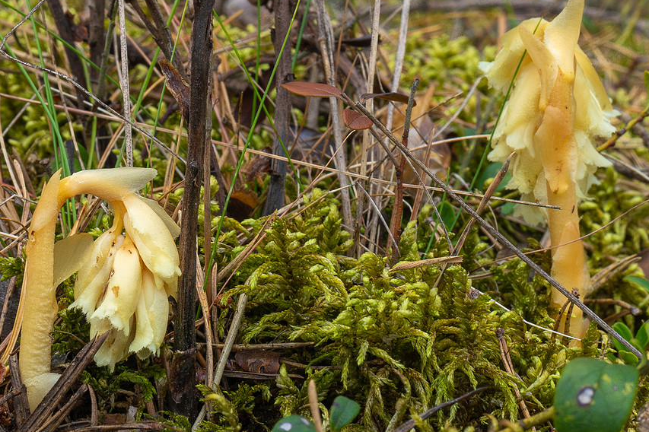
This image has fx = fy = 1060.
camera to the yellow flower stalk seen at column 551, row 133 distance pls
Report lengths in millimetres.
287mm.
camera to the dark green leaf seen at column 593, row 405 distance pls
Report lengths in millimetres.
226mm.
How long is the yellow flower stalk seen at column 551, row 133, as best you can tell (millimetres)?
88mm.
